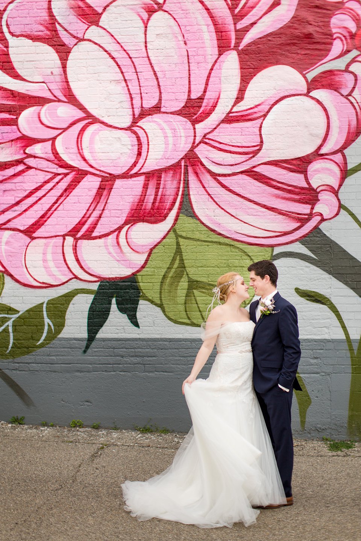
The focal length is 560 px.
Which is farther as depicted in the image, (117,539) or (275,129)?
(275,129)

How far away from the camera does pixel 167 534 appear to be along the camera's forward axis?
375 centimetres

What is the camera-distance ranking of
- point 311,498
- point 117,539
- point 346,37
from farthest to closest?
point 346,37 → point 311,498 → point 117,539

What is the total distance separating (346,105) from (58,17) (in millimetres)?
3169

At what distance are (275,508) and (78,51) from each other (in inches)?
190

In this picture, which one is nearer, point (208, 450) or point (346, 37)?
point (208, 450)

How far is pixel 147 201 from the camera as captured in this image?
19.4ft

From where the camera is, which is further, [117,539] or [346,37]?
[346,37]

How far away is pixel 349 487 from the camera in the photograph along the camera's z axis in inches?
179

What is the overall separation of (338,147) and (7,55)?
3663mm

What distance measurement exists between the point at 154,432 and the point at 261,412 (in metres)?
1.99

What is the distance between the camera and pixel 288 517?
13.0 ft

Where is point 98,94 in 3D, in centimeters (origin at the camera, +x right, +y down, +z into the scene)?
(-87, -188, 593)

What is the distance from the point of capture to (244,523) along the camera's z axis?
3.87 m

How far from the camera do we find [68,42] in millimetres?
5918

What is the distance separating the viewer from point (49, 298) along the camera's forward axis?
603 cm

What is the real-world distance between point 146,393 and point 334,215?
2.70m

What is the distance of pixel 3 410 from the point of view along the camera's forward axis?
612 centimetres

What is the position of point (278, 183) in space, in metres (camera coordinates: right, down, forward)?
(1.01, -0.90, 5.76)

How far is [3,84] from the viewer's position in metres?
6.04

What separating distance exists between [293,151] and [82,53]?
8.09ft

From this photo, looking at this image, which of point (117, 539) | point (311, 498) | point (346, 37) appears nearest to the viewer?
point (117, 539)

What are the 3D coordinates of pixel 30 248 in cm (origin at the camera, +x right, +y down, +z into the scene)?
(-164, -24, 607)
